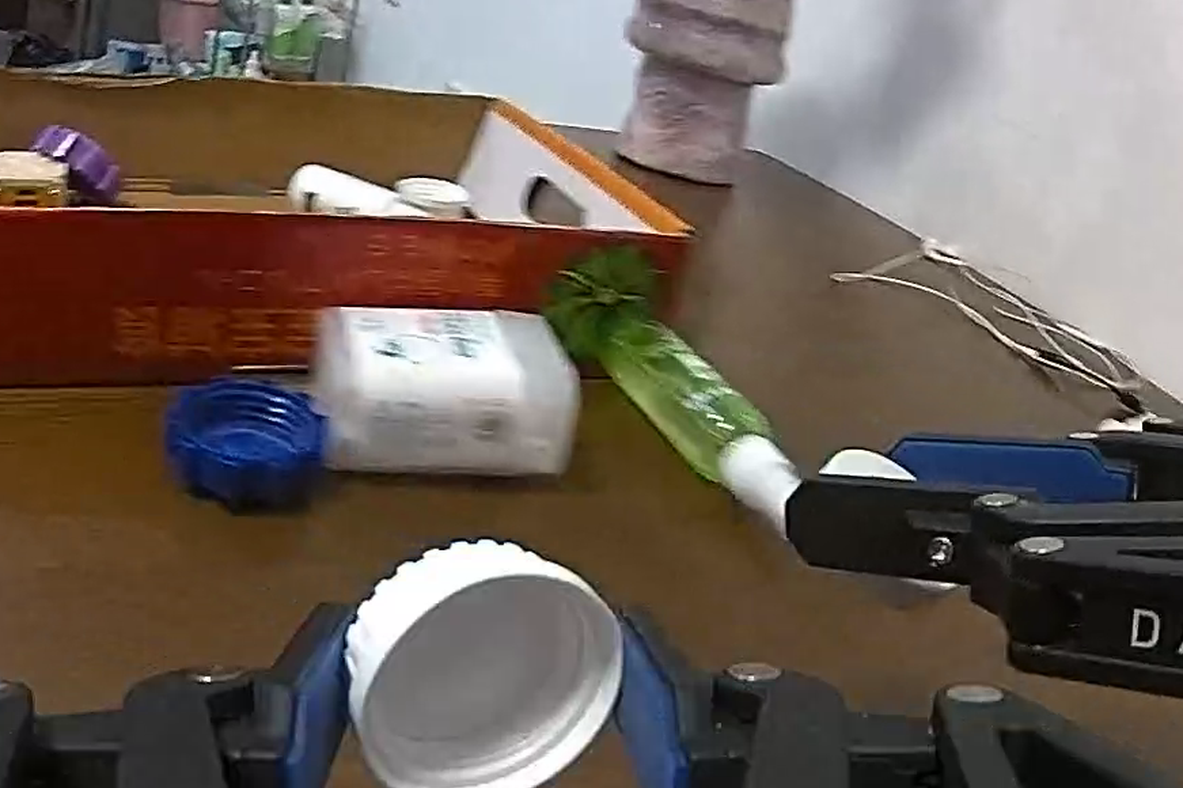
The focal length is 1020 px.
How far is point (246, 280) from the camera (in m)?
0.35
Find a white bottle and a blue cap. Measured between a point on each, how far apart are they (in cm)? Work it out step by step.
White bottle: at (447, 391), depth ≈ 32.9 cm
Blue cap: at (243, 442), depth ≈ 31.1 cm
Offset across the image ≈ 6.5 cm
Depth offset = 32.9 − 31.1 = 1.8 cm
Total distance = √(offset across the image² + depth offset²) = √(6.5² + 1.8²) = 6.7 cm
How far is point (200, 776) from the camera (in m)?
0.08
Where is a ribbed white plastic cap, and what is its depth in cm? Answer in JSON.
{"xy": [488, 670], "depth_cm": 14.2}
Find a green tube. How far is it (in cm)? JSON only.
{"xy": [678, 398], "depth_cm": 39.1}
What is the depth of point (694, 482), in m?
0.38
